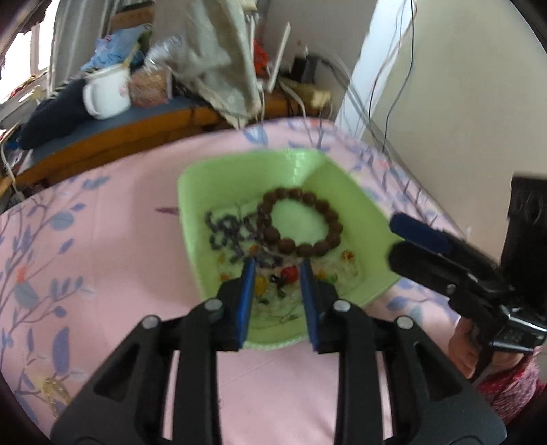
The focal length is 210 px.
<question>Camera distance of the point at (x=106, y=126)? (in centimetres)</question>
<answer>23.2 centimeters.</answer>
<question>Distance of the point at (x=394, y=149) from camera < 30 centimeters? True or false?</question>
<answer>False.</answer>
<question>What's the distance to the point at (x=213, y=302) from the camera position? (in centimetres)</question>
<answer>7.8 centimeters.</answer>
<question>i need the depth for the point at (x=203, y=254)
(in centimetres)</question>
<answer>15.5 centimeters.</answer>
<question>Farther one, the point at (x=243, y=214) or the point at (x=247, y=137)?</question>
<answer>The point at (x=247, y=137).</answer>
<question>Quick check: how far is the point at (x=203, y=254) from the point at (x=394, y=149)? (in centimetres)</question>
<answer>50.9 centimeters.</answer>
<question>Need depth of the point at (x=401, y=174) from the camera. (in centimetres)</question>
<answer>36.8 centimeters.</answer>
